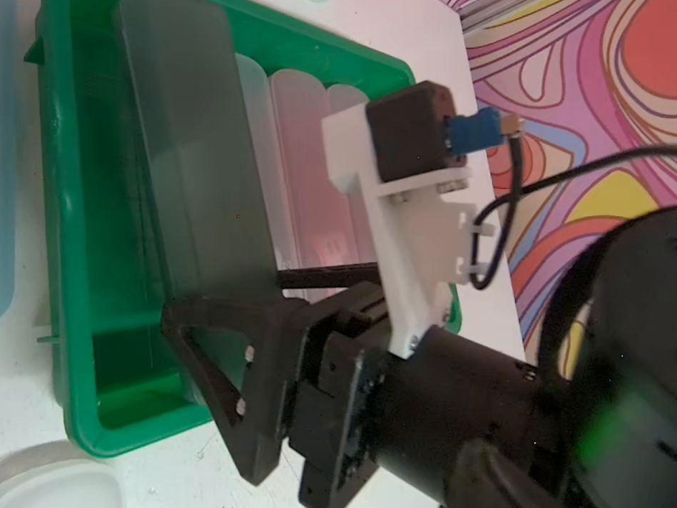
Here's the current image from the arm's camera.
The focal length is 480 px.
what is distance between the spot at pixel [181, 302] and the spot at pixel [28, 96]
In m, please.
around 0.148 metres
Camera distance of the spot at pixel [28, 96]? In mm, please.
around 239 millimetres
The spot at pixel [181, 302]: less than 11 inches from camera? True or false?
true
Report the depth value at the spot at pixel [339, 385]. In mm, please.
around 187 millimetres
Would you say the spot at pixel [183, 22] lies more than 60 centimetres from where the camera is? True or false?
false
